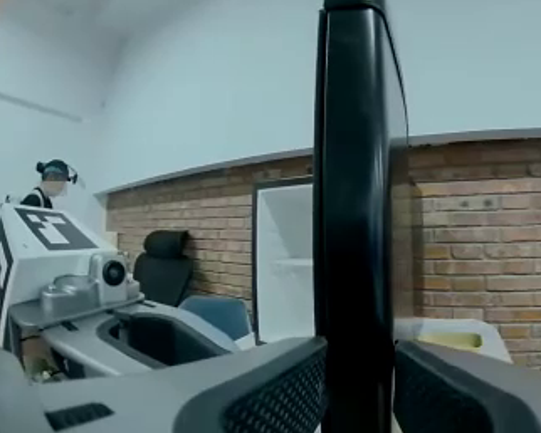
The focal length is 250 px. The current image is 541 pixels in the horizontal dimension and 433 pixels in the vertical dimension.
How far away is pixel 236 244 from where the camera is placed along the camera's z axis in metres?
1.387

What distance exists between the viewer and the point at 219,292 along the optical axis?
4.775ft

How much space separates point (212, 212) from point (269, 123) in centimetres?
63.7

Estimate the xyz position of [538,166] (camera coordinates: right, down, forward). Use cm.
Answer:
(89.9, -18.7, 54.8)

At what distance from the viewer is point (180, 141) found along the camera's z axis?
5.077 feet

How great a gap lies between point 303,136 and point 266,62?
0.490 metres

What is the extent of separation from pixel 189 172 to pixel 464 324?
5.090 feet

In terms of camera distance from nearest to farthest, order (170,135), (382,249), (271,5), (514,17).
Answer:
(382,249)
(514,17)
(271,5)
(170,135)

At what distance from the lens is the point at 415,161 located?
840 millimetres

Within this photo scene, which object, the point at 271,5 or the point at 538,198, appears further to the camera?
the point at 271,5

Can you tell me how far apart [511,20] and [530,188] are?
65.1 centimetres

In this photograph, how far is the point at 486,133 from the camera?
0.595 metres

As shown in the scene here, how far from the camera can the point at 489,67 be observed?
56.9 centimetres

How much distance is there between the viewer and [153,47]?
2.034 m

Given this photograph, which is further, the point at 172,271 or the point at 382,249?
the point at 172,271

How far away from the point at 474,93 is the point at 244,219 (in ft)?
3.829

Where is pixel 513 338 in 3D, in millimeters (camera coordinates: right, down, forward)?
(812, 451, 566)

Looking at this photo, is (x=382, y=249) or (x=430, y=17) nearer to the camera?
(x=382, y=249)

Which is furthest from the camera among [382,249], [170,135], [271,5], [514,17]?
[170,135]

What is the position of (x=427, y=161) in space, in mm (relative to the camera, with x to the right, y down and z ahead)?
(572, -213, 812)

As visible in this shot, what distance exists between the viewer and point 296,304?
773 mm

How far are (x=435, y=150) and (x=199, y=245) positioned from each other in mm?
1365

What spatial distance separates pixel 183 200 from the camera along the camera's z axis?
1.703 m
